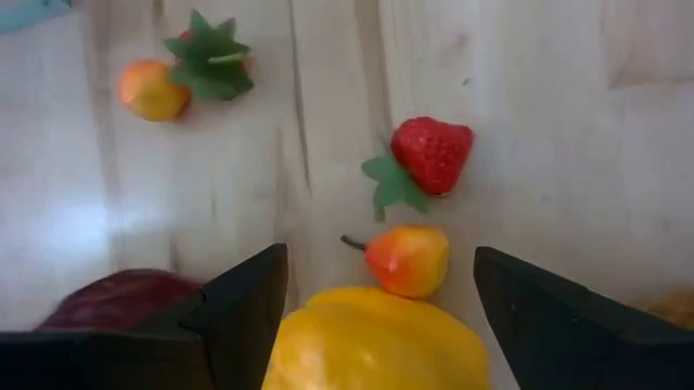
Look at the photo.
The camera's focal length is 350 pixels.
- If you scatter-plot the objects' pixel coordinates on matplotlib's default y-up axes without inverting them, which of the strawberry at (433, 154) or the small orange-red fruit at (409, 260) is plotted lower?
- The strawberry
- Zoomed in at the top of this image and scrolling down, which of the yellow fruit at (374, 341) or the small orange-red fruit at (409, 260) comes into view first?
- The small orange-red fruit
